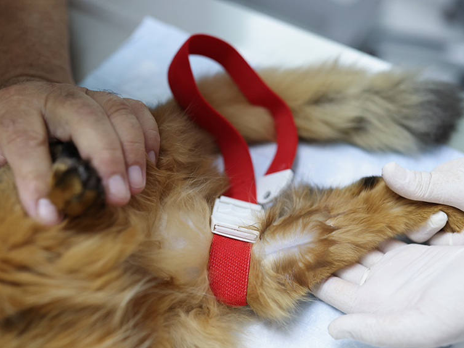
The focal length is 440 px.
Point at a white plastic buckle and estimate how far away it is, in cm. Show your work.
Position in the image: (234, 218)
Edge pixels: (212, 207), (257, 232)
Size in pixels = √((257 - 212)² + (232 - 207)²) = 51 px
Physical size ≈ 3.1 cm
Distance from the camera = focal length × physical size / size in pixels = 440 × 3.1 / 51 = 26.7 cm
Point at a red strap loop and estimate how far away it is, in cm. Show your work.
Position in the image: (232, 149)
Edge pixels: (221, 40), (243, 305)
Size in pixels = √((243 - 221)² + (305 - 40)²) = 266 px
Physical size ≈ 18.1 cm
Distance from the camera = focal length × physical size / size in pixels = 440 × 18.1 / 266 = 29.9 cm
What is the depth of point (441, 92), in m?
0.320
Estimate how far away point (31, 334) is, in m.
0.200
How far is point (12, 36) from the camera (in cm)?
36.1
